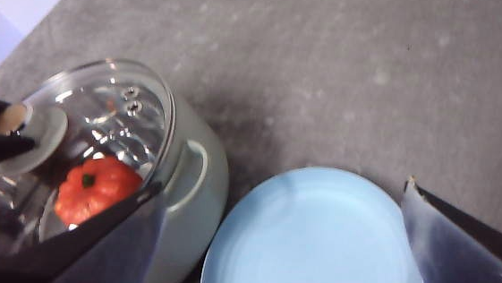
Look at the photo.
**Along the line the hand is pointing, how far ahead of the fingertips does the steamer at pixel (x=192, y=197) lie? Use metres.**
0.158 m forward.

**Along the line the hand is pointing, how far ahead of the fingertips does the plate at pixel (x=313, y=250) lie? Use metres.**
0.195 m forward.

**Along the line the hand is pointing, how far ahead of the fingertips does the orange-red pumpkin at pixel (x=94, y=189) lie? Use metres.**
0.216 m forward.

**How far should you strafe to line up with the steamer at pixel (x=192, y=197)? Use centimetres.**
7.2 cm to the left.

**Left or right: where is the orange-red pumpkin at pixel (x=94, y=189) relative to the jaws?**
I'd say left.

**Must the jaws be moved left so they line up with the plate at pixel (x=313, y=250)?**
Nope

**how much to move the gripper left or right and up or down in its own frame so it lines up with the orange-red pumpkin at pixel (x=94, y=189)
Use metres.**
Shift 0.178 m to the left and 0.132 m down.

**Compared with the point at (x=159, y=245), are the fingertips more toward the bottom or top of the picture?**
The fingertips are closer to the top edge than the point at (x=159, y=245).

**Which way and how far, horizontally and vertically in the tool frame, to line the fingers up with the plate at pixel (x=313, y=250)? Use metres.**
The alignment correction needed for the plate at pixel (x=313, y=250) in the gripper's own frame is 0.028 m to the right and 0.186 m down.

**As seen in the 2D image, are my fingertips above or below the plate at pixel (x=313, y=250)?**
The fingertips appear above the plate at pixel (x=313, y=250) in the 2D image.

